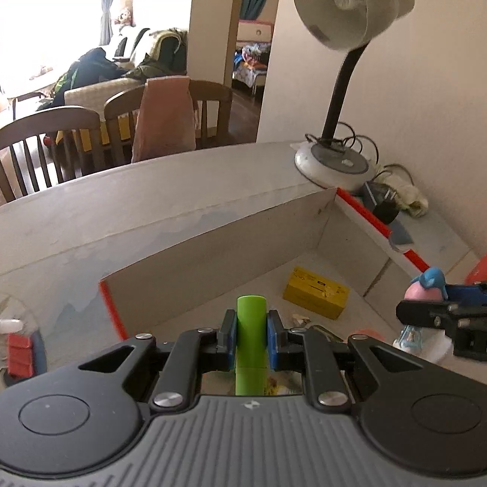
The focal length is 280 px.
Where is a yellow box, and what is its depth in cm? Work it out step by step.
Location: (323, 296)
Edge pixels: (288, 281), (345, 305)
Size in the image = sqrt((345 - 288)^2 + (305 - 281)^2) = 62 px
True size ≈ 6.9 cm
Distance from the camera = focal length * true size / size in the image = 280 * 6.9 / 62 = 31.2 cm
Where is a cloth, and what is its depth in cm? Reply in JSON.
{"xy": [165, 127], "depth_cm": 84.7}
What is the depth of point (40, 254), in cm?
32.3
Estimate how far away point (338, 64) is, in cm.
64.9
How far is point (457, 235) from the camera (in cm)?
47.2
